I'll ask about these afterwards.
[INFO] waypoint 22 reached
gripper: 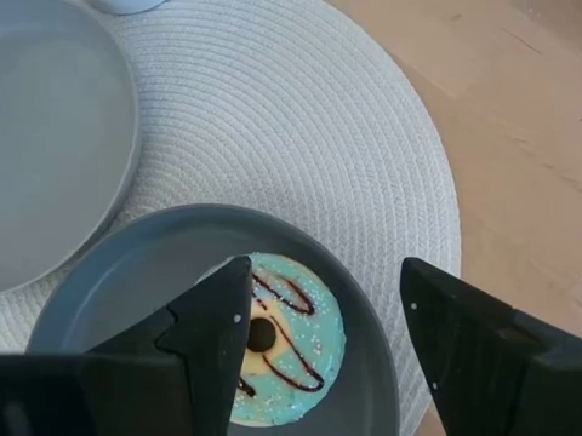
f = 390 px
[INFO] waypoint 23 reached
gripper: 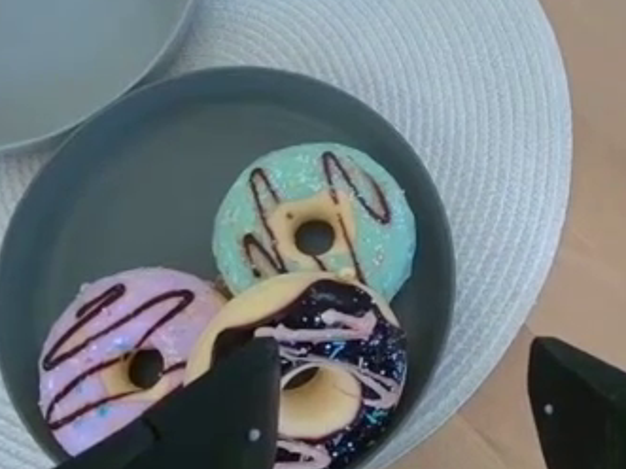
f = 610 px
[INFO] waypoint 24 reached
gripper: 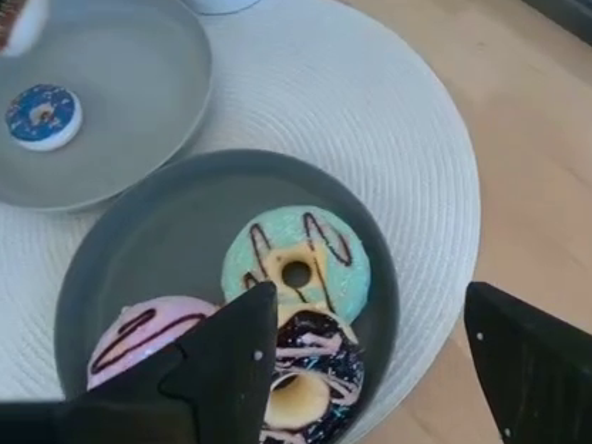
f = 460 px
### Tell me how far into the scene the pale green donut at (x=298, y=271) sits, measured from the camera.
about 261 mm

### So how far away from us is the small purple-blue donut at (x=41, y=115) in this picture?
about 332 mm

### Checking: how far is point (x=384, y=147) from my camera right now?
about 315 mm

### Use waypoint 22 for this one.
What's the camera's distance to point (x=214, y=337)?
about 77 mm

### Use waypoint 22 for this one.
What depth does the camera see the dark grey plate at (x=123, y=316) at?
about 223 mm

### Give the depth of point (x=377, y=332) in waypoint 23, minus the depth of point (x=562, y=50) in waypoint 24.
-117 mm

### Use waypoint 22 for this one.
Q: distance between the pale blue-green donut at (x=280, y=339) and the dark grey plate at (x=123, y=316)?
about 100 mm

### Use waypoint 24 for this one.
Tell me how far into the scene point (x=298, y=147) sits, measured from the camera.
about 323 mm

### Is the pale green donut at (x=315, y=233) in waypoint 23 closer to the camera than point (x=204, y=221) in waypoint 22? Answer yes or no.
no

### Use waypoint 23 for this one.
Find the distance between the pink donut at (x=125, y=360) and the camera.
about 241 mm

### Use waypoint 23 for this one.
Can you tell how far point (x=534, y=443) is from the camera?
about 240 mm

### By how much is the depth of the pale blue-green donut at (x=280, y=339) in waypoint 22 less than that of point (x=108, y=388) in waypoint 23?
55 mm

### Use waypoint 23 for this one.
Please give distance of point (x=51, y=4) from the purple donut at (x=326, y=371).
about 256 mm

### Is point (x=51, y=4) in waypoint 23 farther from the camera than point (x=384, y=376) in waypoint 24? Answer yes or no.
yes

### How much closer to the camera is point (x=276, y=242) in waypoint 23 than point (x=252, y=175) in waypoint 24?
60 mm

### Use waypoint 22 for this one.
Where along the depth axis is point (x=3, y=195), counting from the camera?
about 250 mm

